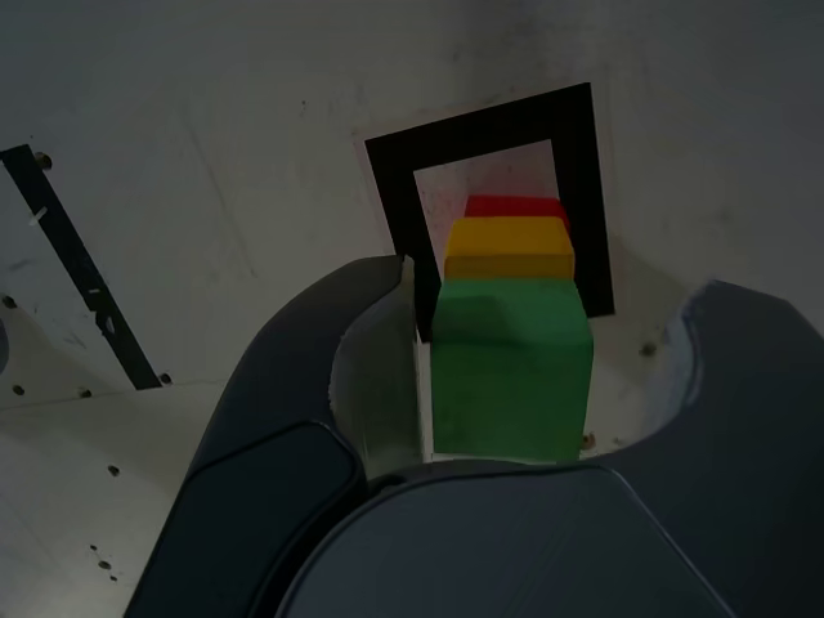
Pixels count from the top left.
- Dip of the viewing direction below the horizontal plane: 62°
